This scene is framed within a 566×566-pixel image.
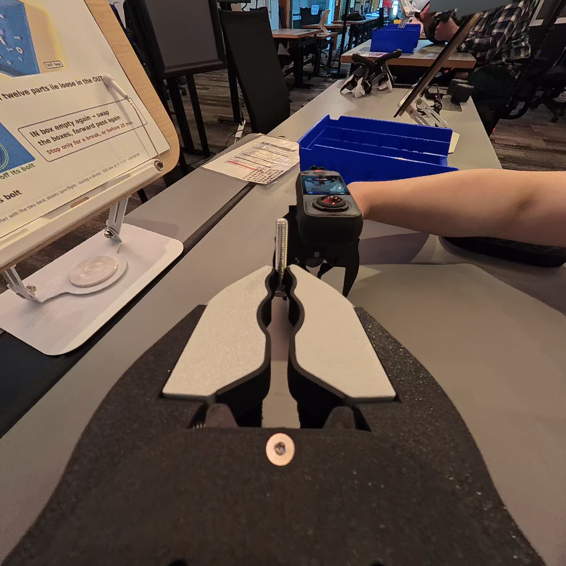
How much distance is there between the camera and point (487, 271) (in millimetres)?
372

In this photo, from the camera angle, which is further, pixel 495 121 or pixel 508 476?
pixel 495 121

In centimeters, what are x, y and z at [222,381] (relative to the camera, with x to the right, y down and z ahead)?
(-1.7, 2.8, 6.7)

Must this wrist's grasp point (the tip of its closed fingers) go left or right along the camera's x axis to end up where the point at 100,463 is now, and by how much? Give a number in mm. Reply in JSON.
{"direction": "left", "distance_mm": 37}

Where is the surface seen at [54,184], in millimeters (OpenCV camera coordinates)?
(-209, -90, 217)

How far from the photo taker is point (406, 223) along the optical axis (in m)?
0.34

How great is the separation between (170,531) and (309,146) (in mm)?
587

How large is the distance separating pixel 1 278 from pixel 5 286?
98 millimetres

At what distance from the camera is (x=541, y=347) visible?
0.29 m

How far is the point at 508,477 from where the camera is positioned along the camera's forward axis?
0.676 feet

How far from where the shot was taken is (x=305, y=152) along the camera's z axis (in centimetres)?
45.6

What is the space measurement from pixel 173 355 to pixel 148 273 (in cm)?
33.1

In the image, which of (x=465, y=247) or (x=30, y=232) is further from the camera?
(x=465, y=247)

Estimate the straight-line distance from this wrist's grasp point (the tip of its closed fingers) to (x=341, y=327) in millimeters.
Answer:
66

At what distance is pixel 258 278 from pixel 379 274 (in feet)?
0.98

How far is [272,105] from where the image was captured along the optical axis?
118.1cm

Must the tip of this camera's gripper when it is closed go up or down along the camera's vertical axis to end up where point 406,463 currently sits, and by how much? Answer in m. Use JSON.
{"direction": "down", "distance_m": 0.044}

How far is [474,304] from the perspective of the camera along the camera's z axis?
33.0cm

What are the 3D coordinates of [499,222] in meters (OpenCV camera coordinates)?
(0.291, -0.081, 0.319)

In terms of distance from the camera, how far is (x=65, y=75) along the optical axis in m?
0.23

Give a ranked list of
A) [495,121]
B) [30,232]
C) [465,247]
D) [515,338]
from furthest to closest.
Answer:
[495,121], [465,247], [515,338], [30,232]

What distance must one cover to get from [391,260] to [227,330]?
36.6 centimetres

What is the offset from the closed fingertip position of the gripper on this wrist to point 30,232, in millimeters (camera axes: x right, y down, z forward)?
(-205, -33, 49)

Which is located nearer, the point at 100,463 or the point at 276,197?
the point at 100,463

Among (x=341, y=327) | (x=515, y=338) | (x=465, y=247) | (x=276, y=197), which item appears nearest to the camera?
(x=341, y=327)

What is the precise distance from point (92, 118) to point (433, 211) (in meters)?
0.41

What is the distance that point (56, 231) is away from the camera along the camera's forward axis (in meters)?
0.21
